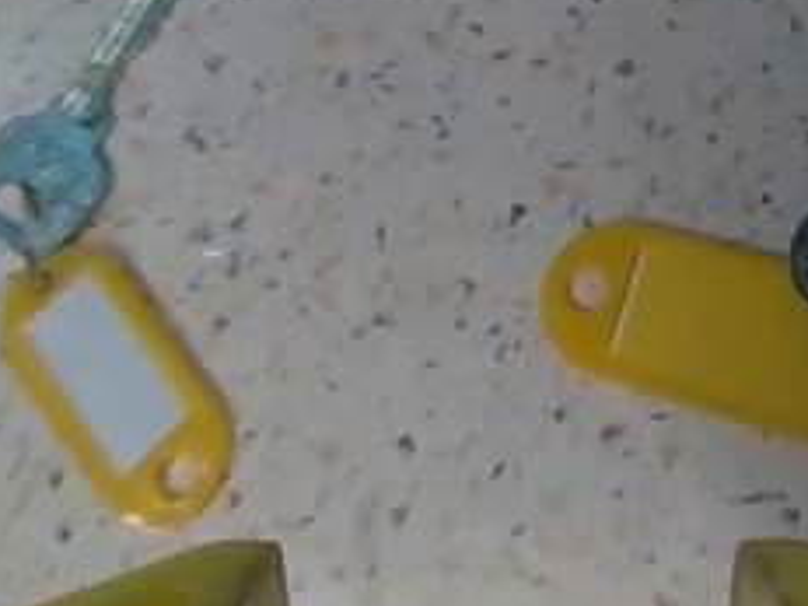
Planning a pinch grasp on the yellow key tag at (145, 422): how wide is it?
about 2.3 centimetres
If I'm looking through this camera, how far away is the yellow-tagged key at (687, 317)?
about 18.4 centimetres
